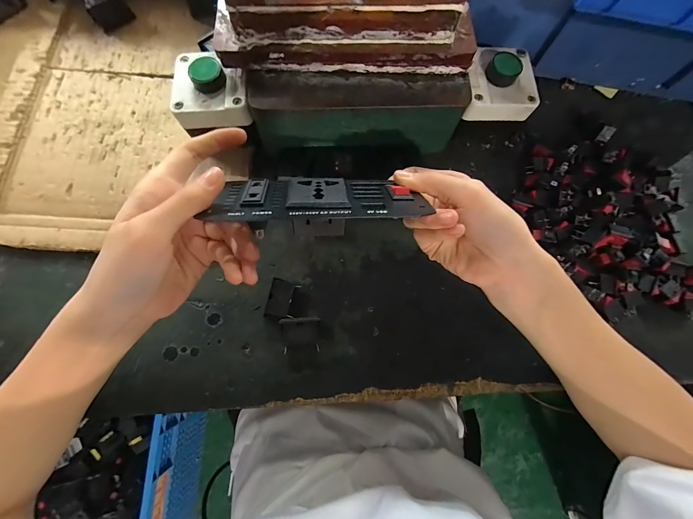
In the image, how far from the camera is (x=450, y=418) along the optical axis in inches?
14.88

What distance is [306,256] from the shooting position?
0.282m

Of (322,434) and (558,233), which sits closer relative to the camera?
(558,233)

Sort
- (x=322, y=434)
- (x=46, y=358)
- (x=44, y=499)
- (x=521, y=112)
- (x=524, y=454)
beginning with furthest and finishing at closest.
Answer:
(x=524, y=454) → (x=44, y=499) → (x=322, y=434) → (x=521, y=112) → (x=46, y=358)

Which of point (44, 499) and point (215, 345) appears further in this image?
point (44, 499)

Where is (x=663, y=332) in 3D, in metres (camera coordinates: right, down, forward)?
(0.288, 0.066, 0.266)

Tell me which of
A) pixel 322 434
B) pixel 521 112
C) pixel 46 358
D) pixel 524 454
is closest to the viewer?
pixel 46 358

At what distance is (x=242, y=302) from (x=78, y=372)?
11.7 centimetres

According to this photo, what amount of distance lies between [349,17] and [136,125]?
0.240 meters

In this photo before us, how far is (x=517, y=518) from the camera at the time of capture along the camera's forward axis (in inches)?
34.85

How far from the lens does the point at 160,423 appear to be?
62.2 centimetres

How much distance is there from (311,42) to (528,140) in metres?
0.240

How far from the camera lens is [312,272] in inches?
10.99

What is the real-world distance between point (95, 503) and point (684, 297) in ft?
3.749

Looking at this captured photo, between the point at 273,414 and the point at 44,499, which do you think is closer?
the point at 273,414

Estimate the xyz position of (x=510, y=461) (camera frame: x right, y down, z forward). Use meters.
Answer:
(0.501, 0.619, 0.895)

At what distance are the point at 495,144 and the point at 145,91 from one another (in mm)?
383

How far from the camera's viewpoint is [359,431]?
329 millimetres

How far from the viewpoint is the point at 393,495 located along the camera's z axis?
219 millimetres

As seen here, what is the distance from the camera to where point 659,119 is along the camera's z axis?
12.53 inches

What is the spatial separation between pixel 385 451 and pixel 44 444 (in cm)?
28.4

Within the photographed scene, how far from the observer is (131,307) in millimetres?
176

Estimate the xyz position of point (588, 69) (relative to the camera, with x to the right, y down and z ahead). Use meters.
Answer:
(0.263, -0.206, 0.318)
